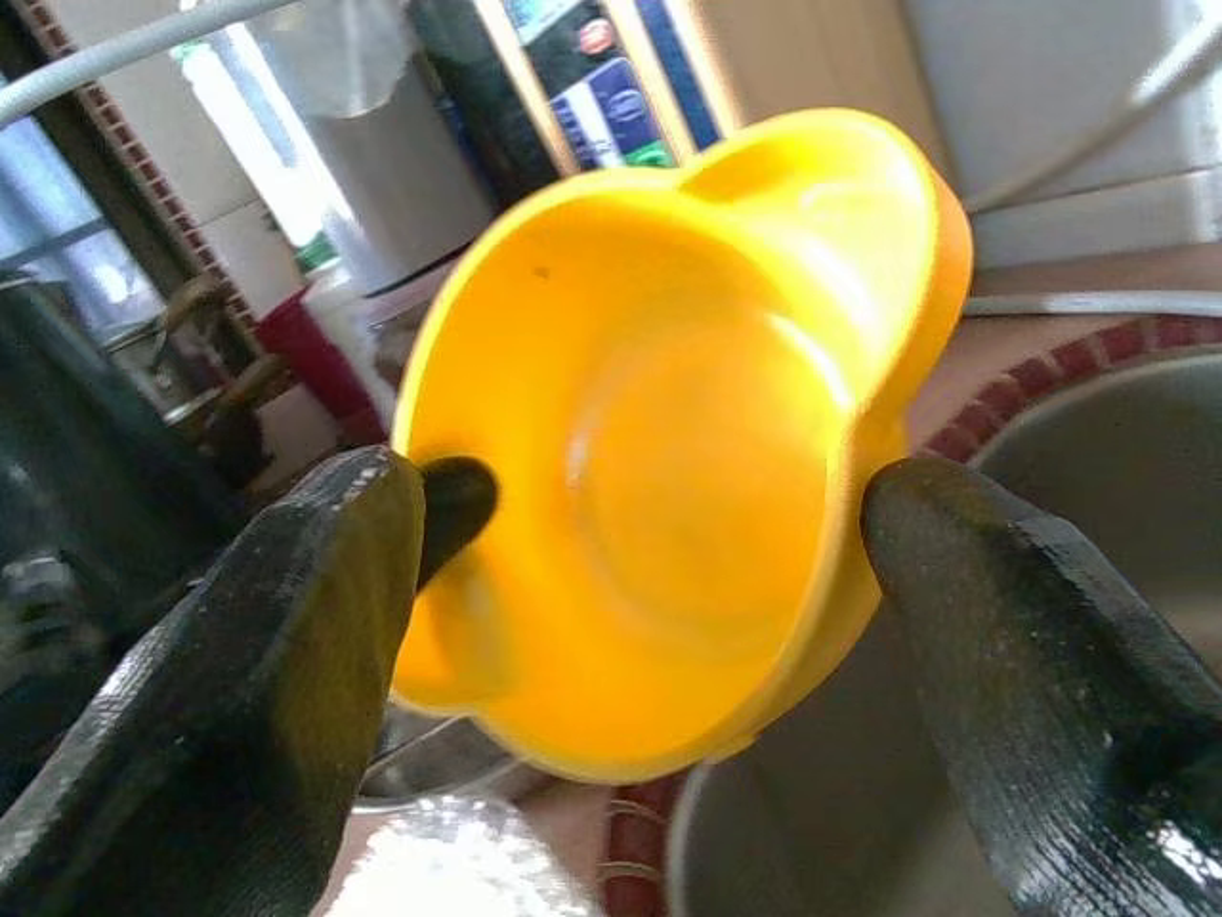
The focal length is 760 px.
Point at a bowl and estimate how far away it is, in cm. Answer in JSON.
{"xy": [688, 480], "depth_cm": 16.9}
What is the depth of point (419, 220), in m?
0.495
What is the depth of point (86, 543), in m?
0.445
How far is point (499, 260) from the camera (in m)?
0.159
